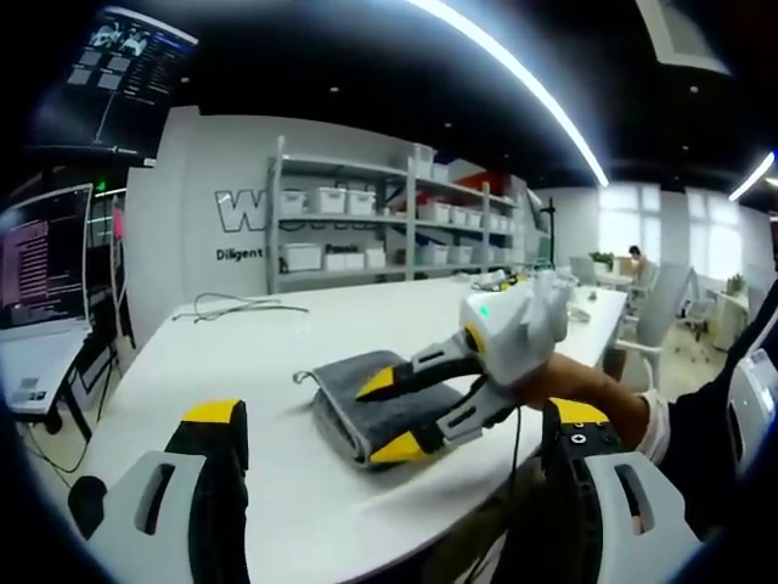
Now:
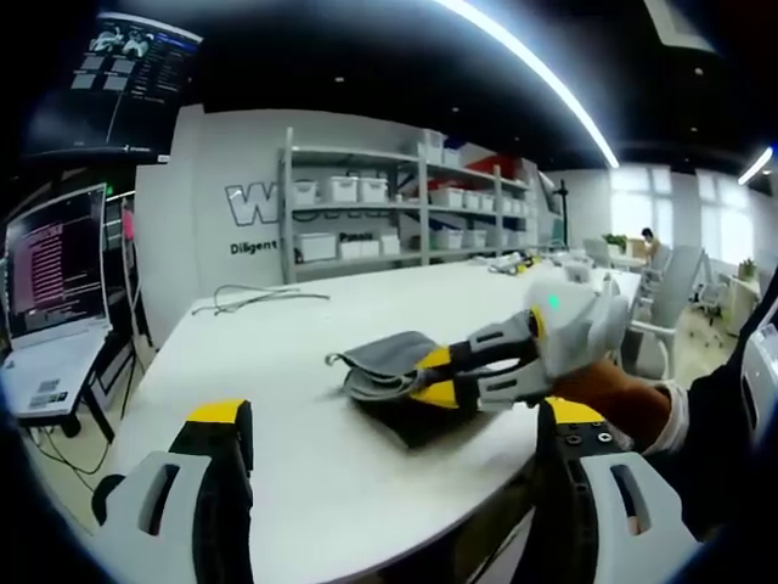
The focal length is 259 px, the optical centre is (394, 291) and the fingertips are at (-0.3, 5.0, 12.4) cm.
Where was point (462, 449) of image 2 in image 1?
[433, 471]
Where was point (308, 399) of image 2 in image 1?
[275, 416]
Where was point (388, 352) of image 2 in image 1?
[356, 371]
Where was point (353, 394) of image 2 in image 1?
[319, 414]
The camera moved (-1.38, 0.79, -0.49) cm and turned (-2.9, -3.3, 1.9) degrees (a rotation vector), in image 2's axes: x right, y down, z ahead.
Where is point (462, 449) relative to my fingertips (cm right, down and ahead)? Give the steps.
Same point in image 1: (433, 471)
Lens distortion: too large to triangulate
Depth ≈ 24.0 cm
Right of the camera ≈ 7.6 cm
Down from the camera ≈ 17.4 cm
Offset = (right, down, depth) − fingertips = (7.6, 17.4, 24.0) − (-0.3, 5.0, 12.4) = (7.9, 12.4, 11.6) cm
Between the fingers? no
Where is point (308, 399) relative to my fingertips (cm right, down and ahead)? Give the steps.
Same point in image 1: (275, 416)
Lens distortion: too large to triangulate
Depth ≈ 33.9 cm
Right of the camera ≈ -12.5 cm
Down from the camera ≈ 15.7 cm
Offset = (right, down, depth) − fingertips = (-12.5, 15.7, 33.9) − (-0.3, 5.0, 12.4) = (-12.2, 10.7, 21.5) cm
Between the fingers? no
